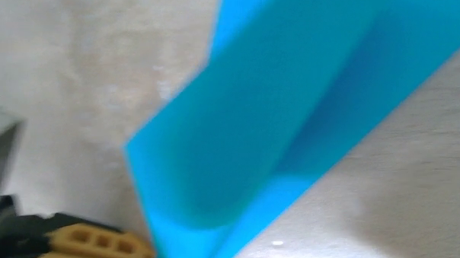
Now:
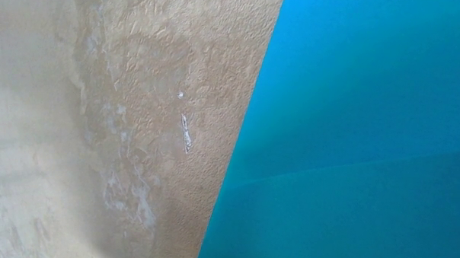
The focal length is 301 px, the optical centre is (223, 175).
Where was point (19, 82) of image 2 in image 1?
[10, 86]
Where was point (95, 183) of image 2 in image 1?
[91, 154]
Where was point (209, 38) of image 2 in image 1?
[175, 27]
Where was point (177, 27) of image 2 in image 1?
[152, 22]
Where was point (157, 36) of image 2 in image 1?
[138, 31]
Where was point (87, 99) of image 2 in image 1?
[81, 86]
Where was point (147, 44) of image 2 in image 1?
[131, 37]
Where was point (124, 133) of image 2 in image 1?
[116, 105]
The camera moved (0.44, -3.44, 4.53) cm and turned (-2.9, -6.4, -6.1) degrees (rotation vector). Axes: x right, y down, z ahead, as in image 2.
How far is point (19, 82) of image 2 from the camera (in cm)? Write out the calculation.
Match in image 1: (10, 86)
Lens distortion: small
With the camera's turn undone = (10, 86) rotated by (2.9, 6.4, 6.1) degrees = (64, 56)
Disparity in x = 64 - 19 = 45 px
Pixels from centre = 64 - 223 = -159 px
Depth = (focal length * move right - pixels from centre * move ahead) / disparity = (301 * 0.44 - (-159) * 4.53) / 45 = (132.44 - (-720.27)) / 45 = 852.71 / 45 = 18.9 cm
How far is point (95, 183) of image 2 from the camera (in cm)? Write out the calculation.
Match in image 1: (91, 154)
Lens distortion: small
With the camera's turn undone = (91, 154) rotated by (2.9, 6.4, 6.1) degrees = (132, 128)
Disparity in y = 128 - 183 = -55 px
Pixels from centre = 128 - 175 = -47 px
Depth = (focal length * move down - pixels from centre * move ahead) / disparity = (301 * (-3.44) - (-47) * 4.53) / (-55) = (-1035.44 - (-212.91)) / (-55) = -822.53 / (-55) = 15.0 cm
